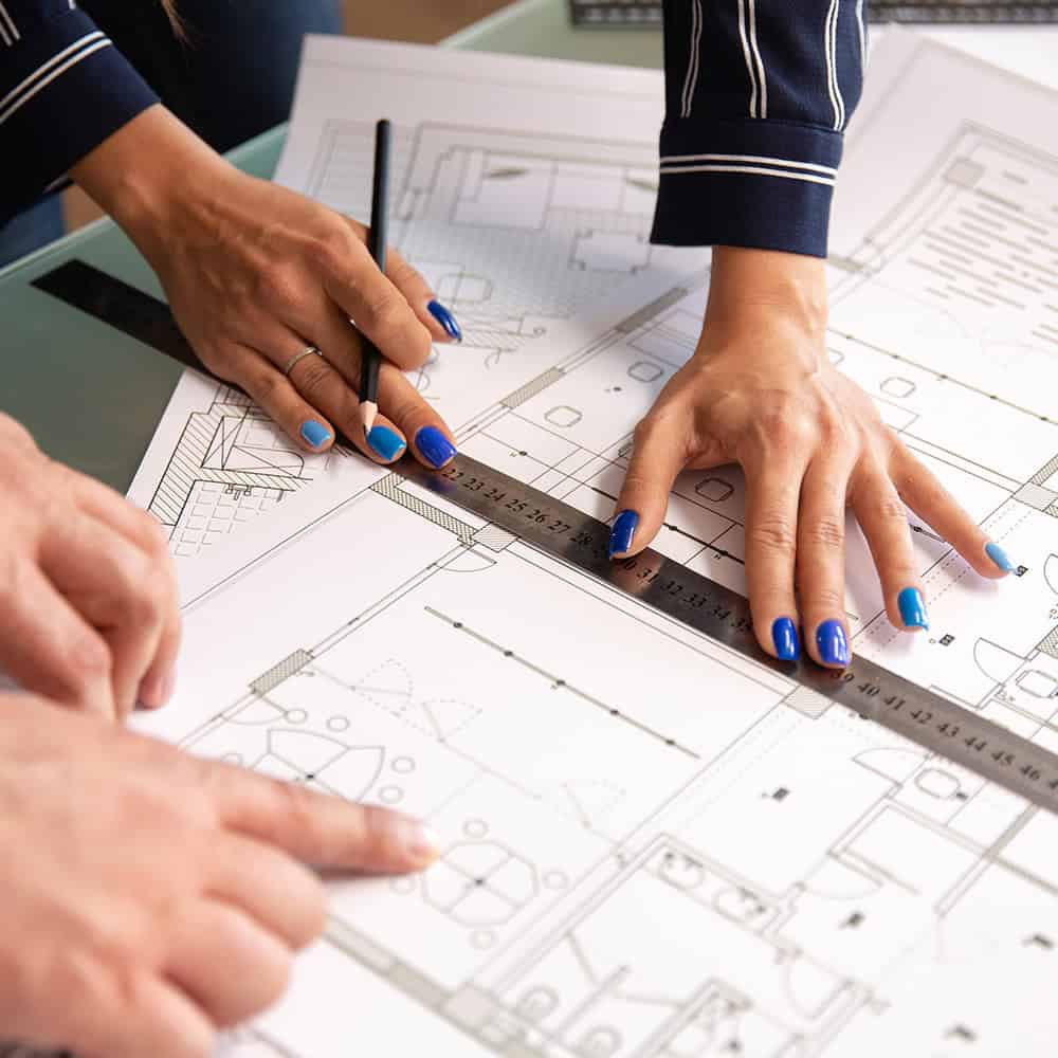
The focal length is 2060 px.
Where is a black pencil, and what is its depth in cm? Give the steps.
Location: (381, 260)
Edge pixels: (366, 432), (383, 119)
Size in the image = √((383 − 366)² + (432 − 119)²) = 313 px
Real size ≈ 13.0 cm
Depth = focal length × real size / size in the image = 2060 × 13.0 / 313 = 85.6 cm
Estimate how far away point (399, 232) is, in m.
0.920
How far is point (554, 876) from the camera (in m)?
0.654
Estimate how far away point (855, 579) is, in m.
0.760
